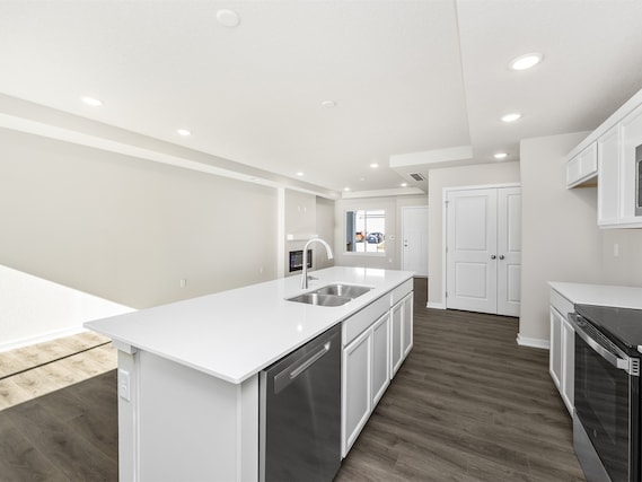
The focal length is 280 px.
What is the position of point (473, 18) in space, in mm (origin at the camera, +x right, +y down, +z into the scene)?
(764, -1107, 1385)

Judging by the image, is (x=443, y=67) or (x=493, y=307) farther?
(x=493, y=307)

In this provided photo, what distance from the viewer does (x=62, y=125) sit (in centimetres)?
316

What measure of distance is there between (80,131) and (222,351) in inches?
141

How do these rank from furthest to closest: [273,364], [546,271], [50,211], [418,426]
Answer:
[50,211]
[546,271]
[418,426]
[273,364]

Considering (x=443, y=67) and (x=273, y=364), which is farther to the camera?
(x=443, y=67)

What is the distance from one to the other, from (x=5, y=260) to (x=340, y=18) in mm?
4219

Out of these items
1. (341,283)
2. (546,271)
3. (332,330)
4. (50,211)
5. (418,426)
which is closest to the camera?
(332,330)

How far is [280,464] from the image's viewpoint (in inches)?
42.8

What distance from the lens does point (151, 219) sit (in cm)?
458

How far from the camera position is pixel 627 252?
7.78 feet

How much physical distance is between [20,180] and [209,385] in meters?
4.00

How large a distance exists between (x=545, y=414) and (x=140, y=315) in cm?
278

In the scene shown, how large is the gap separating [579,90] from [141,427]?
11.2 ft

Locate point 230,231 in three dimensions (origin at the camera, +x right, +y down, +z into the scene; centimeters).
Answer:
(-183, -18, 593)

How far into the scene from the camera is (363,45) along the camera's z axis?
189 cm

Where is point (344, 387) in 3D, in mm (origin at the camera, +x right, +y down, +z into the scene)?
(137, 813, 1571)

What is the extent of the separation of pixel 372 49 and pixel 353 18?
12.4 inches

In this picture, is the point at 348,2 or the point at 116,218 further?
the point at 116,218

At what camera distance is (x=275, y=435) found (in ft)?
3.50

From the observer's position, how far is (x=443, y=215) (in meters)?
4.73

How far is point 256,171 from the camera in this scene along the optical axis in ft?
18.9

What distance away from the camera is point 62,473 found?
1.66m
